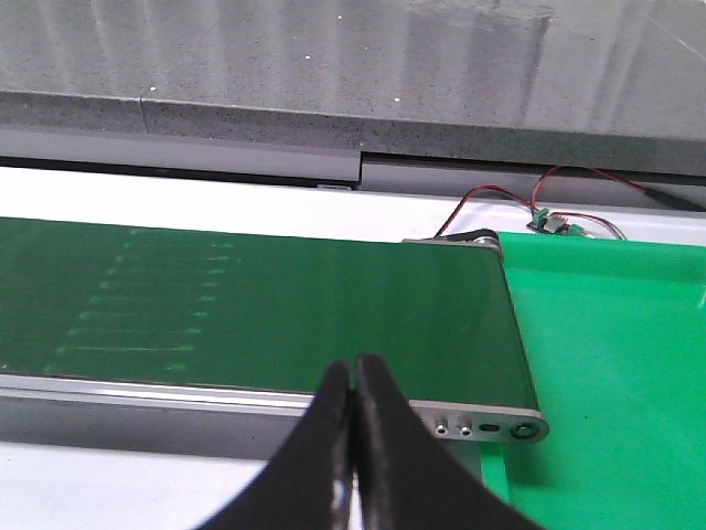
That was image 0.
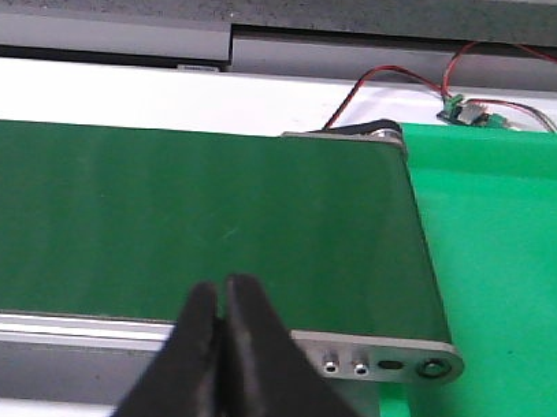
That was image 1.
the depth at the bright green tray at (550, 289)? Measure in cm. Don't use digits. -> Forty-three centimetres.
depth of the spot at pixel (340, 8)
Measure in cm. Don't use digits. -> Fifty-two centimetres.
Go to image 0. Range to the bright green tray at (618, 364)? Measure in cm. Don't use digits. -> Forty-one centimetres.
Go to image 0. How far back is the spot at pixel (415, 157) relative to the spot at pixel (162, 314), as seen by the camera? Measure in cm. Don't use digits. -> Twenty-one centimetres.
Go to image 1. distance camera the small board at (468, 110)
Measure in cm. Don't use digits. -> Fifty-four centimetres.
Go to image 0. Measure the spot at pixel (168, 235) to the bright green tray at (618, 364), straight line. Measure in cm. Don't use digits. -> Thirty-five centimetres.
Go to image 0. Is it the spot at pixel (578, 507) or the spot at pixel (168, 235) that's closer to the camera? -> The spot at pixel (578, 507).
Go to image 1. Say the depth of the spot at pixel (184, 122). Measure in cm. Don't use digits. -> Fifty-two centimetres.
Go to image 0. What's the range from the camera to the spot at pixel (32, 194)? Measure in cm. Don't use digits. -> Fifty-five centimetres.
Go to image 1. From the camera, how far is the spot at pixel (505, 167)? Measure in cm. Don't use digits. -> Fifty centimetres.
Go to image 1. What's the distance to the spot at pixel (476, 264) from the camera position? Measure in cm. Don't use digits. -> Forty-four centimetres.
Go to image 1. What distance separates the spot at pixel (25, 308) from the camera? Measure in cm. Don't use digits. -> Thirty-one centimetres.
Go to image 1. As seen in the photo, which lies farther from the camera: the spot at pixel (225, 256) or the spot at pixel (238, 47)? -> The spot at pixel (238, 47).
